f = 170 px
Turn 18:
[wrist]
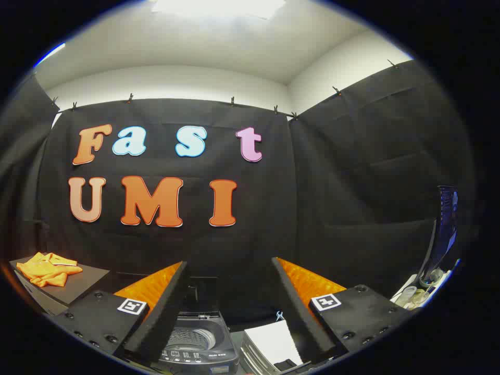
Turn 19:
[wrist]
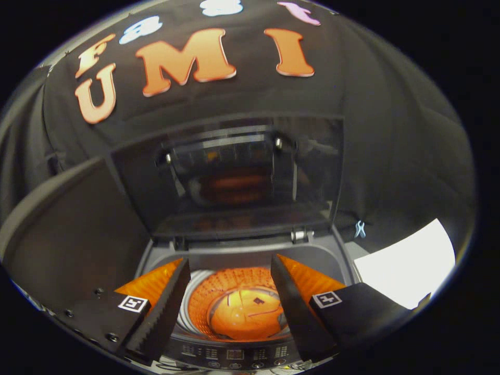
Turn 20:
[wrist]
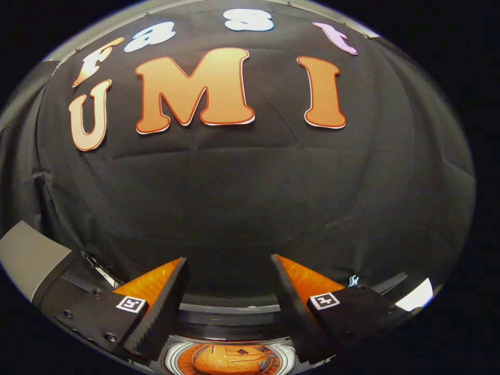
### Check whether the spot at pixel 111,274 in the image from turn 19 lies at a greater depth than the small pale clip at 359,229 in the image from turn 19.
Nope

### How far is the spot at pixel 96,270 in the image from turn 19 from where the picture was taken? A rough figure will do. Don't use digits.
One hundred fifty-eight millimetres

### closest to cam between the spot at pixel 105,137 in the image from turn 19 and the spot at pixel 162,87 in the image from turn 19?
The spot at pixel 162,87 in the image from turn 19

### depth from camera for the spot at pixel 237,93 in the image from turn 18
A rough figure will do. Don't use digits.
One thousand four hundred eight millimetres

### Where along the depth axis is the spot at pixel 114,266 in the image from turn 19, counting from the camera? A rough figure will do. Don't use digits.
Two hundred five millimetres

